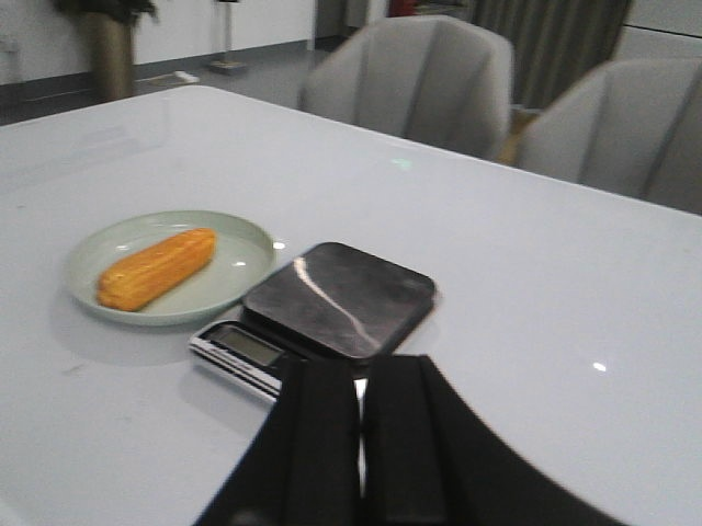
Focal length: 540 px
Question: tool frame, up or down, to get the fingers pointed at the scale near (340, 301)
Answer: down

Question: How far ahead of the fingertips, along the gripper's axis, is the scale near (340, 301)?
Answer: 32.6 centimetres

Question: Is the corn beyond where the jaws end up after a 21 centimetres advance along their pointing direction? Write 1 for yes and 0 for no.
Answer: 1

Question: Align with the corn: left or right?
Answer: left

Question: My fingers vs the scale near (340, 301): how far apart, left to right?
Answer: left: 1.2 centimetres

